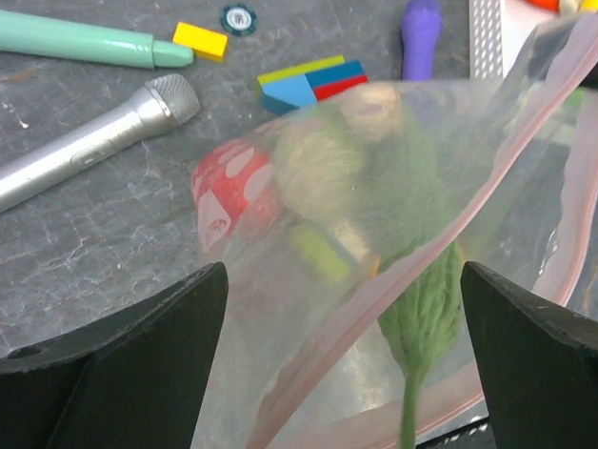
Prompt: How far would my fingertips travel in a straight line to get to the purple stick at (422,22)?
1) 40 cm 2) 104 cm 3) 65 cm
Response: 1)

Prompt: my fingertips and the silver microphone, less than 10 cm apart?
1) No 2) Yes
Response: 1)

